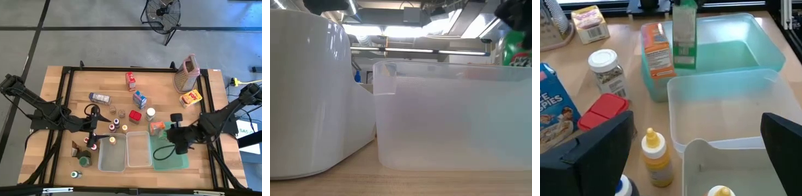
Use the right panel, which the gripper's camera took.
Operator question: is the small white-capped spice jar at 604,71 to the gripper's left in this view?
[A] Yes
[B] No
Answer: A
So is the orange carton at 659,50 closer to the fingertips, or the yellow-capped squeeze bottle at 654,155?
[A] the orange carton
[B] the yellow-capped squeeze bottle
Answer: B
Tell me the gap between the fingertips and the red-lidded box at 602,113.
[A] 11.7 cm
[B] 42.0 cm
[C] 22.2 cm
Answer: C
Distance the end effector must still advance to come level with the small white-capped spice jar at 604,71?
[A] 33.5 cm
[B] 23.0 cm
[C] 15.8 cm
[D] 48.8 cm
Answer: B
